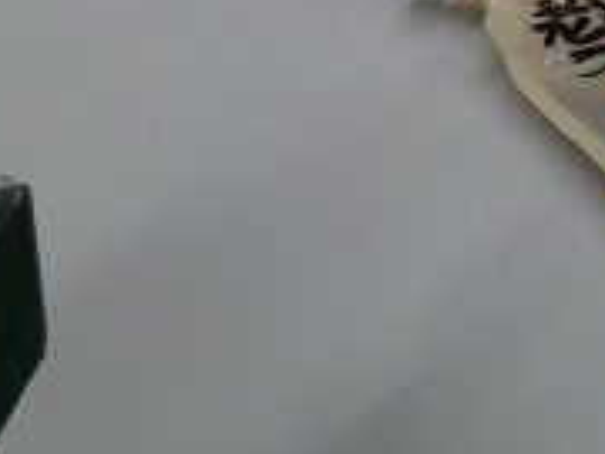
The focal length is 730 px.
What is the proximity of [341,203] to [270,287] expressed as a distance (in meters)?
0.030

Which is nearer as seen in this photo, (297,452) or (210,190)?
(297,452)

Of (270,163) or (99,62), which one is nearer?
(270,163)

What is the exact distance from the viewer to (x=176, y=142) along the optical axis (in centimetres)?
21.6

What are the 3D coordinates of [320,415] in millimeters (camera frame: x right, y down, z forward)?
(4, 41, 162)

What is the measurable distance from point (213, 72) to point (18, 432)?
0.119m

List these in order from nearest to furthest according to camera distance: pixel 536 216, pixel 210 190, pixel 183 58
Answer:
pixel 536 216 < pixel 210 190 < pixel 183 58

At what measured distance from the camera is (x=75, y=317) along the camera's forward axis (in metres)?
0.187

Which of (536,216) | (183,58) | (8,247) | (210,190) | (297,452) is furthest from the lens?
(183,58)

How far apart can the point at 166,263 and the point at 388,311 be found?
0.060 m

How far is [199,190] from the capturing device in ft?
0.669

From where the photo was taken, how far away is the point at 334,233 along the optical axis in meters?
0.188

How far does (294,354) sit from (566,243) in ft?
0.227

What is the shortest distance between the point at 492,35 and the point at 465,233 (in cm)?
6.1

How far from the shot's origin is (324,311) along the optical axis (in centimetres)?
17.6

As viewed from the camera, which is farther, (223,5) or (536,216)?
(223,5)

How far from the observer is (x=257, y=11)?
0.799 feet

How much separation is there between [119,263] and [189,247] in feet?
0.064

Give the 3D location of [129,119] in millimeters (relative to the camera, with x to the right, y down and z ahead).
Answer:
(-54, -34, 225)

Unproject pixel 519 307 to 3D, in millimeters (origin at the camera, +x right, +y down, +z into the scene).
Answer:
(49, 18, 168)

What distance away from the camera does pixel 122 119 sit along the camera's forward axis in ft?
0.741

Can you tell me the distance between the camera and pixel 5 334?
0.086m

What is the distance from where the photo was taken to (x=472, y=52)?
0.705 ft
